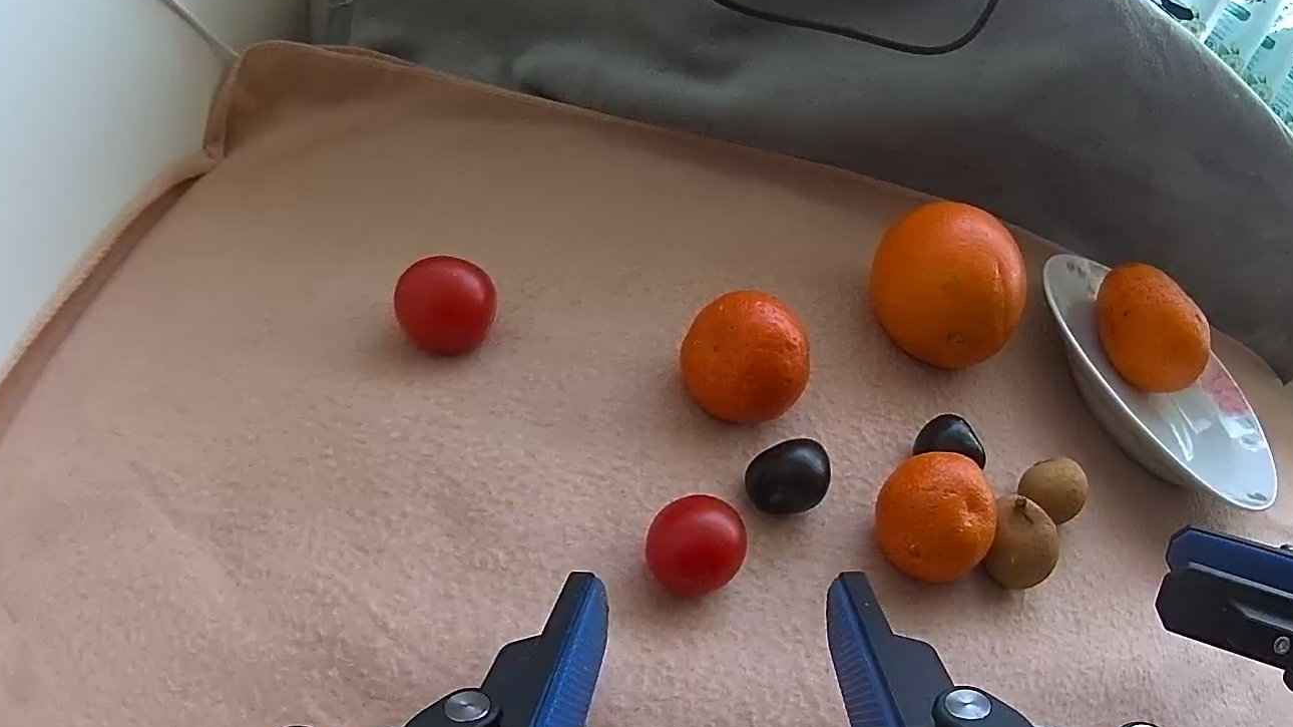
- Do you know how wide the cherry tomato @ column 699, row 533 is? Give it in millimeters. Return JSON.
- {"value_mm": 24}
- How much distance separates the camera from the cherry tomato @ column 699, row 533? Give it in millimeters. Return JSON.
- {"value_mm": 143}
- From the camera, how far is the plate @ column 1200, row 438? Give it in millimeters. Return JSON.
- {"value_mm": 268}
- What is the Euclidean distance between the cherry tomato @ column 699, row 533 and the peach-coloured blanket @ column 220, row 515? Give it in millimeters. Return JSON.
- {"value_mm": 127}
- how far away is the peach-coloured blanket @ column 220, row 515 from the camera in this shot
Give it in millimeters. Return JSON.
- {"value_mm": 120}
